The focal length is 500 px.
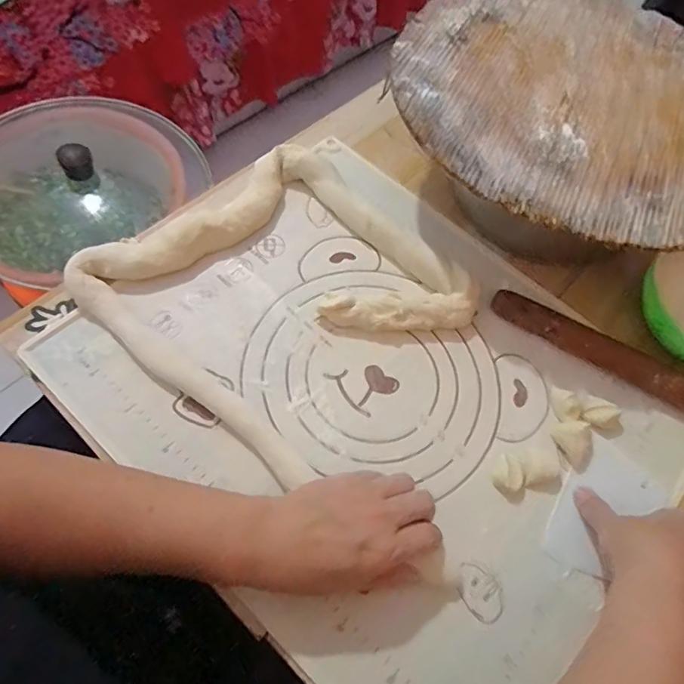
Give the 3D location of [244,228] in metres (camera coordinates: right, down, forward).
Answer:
(-0.098, -0.114, 0.500)

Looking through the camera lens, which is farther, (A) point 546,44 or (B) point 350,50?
(B) point 350,50

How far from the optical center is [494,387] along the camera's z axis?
18.14 inches

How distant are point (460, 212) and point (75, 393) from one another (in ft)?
1.399

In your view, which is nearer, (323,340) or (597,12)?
(323,340)

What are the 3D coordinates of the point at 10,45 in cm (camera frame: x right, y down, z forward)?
(-51.7, -46.2, 77.6)

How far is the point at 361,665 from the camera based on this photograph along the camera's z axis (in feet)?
1.149

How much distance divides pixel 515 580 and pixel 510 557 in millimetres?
16

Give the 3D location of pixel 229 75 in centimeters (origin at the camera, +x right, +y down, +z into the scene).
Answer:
(-25.2, -59.5, 111.4)

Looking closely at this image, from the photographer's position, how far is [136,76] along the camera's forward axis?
949 millimetres

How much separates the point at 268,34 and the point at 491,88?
804 mm

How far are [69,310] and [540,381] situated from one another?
1.444 feet

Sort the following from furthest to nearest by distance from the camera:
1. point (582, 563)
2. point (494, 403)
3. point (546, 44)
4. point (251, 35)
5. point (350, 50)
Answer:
point (350, 50)
point (251, 35)
point (546, 44)
point (494, 403)
point (582, 563)

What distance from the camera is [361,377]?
45.2 centimetres

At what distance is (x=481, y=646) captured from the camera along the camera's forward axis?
1.191ft

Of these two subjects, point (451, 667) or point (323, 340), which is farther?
point (323, 340)

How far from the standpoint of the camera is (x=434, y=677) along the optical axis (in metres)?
0.352

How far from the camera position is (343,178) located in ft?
1.770

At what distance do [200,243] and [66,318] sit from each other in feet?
0.452

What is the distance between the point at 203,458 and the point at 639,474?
374mm

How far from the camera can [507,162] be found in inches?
16.34

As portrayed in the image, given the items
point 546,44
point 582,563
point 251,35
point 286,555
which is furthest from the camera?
point 251,35

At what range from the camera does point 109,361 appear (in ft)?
1.434
